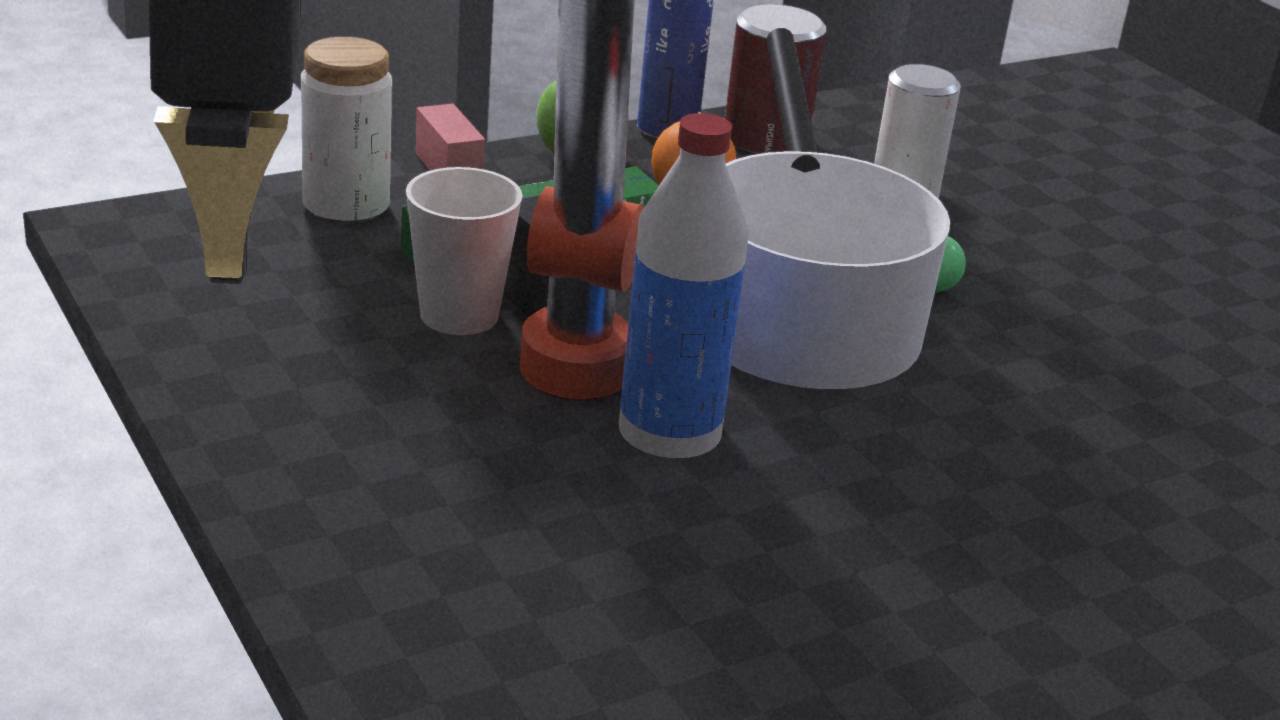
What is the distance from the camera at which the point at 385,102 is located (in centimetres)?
127.6

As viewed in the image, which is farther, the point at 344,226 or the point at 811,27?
the point at 811,27

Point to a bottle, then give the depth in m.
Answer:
(685, 299), 1.031 m

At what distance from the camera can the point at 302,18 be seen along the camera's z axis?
10.865ft

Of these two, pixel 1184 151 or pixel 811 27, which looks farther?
pixel 1184 151

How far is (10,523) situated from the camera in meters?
2.209

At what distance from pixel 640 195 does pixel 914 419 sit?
291 millimetres

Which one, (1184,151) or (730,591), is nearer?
(730,591)

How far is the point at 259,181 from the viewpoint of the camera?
1.780ft

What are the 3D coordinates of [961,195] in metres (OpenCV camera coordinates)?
(0.264, -0.135, 1.449)

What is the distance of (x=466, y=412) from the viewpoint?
111.3 centimetres

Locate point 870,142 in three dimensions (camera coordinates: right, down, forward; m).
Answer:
(0.199, -0.188, 1.523)

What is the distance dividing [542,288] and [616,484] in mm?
188

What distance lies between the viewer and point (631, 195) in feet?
4.308

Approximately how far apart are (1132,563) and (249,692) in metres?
1.228

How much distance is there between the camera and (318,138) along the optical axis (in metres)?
1.274

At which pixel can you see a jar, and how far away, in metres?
(346, 129), 1.266 metres

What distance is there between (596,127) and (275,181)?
41.5cm

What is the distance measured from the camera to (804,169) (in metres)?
1.269
